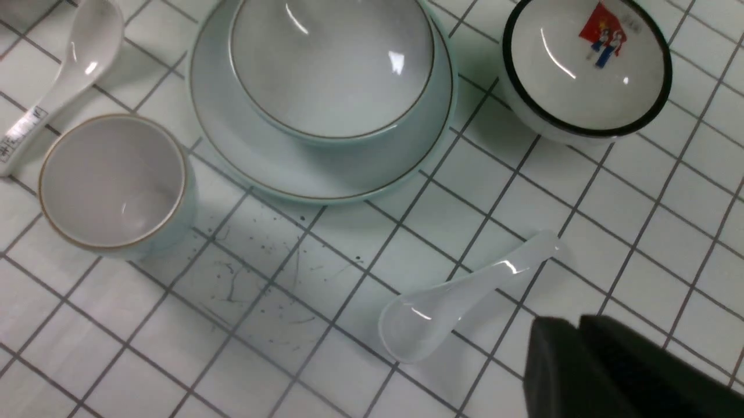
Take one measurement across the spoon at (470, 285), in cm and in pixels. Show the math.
Real size ≈ 14.7 cm
Opposite edges: (383, 346), (549, 231)
Apparent size = √((549 − 383)² + (346 − 231)²) = 202 px
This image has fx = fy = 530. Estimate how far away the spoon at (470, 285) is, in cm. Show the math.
Depth = focal length × real size / apparent size = 530 × 14.7 / 202 = 38.6 cm
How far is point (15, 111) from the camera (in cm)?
34.9
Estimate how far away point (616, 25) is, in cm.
38.9
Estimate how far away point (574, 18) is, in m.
0.39
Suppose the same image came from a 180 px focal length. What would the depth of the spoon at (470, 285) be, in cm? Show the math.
Depth = focal length × real size / apparent size = 180 × 14.7 / 202 = 13.1 cm
